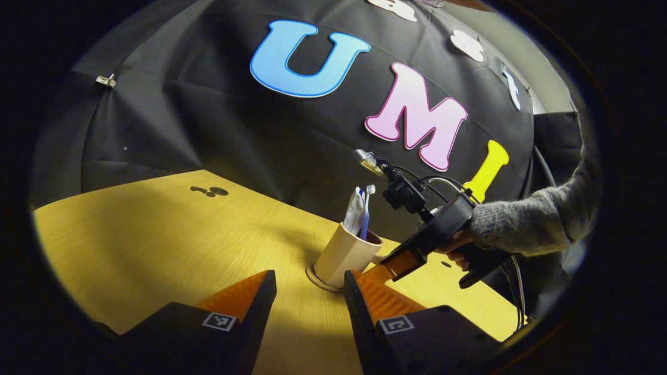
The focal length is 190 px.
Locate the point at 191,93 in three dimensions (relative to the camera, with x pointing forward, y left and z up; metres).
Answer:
(0.403, 0.434, 0.340)

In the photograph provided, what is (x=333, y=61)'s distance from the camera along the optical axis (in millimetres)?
434

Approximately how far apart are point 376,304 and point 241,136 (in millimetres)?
571

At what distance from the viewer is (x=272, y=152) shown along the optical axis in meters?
0.540

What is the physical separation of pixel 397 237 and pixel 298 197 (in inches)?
16.38

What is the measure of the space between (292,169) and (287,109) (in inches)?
8.20

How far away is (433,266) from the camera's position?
0.582 m

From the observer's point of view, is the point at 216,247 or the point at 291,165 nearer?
the point at 216,247

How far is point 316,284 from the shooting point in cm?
24.6

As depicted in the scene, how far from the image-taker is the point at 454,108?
532mm

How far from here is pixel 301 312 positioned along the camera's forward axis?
175mm

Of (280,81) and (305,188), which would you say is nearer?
(280,81)

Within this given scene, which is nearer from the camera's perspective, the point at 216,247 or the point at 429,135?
the point at 216,247

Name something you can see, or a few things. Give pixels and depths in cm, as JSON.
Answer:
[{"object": "coaster", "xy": [319, 282], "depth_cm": 24.7}]

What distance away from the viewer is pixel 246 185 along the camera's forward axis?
58.3 centimetres

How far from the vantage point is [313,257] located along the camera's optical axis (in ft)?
1.102

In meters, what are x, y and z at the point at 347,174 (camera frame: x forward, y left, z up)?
(0.580, -0.042, 0.046)

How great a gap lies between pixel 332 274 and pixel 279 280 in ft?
0.245
